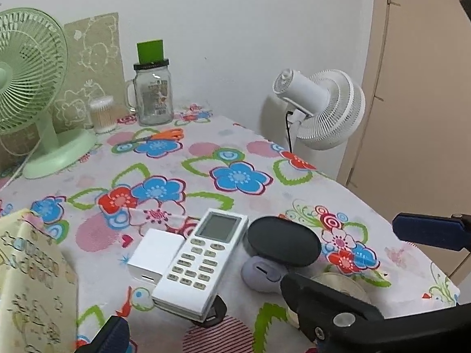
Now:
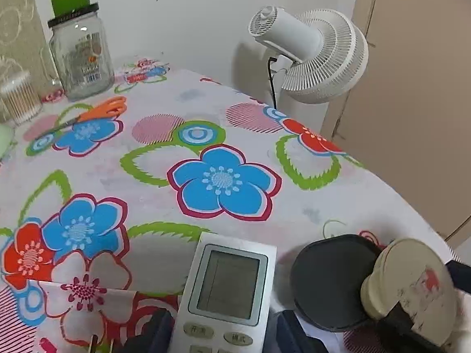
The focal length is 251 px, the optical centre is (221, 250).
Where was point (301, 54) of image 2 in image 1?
[313, 108]
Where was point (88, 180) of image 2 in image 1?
[161, 170]
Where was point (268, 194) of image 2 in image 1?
[264, 185]
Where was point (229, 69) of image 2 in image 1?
[257, 119]
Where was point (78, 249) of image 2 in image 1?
[154, 198]
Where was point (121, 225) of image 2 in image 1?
[182, 191]
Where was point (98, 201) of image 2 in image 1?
[168, 180]
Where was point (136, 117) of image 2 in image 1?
[191, 142]
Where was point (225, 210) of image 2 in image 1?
[239, 189]
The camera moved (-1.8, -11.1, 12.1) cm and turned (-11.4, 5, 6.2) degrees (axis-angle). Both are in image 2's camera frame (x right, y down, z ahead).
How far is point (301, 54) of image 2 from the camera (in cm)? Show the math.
Match in image 1: (313, 108)
Lens distortion: too large to triangulate
Depth ≈ 41.9 cm
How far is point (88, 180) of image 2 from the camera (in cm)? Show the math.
Match in image 1: (161, 170)
Lens distortion: too large to triangulate
Depth ≈ 18.6 cm
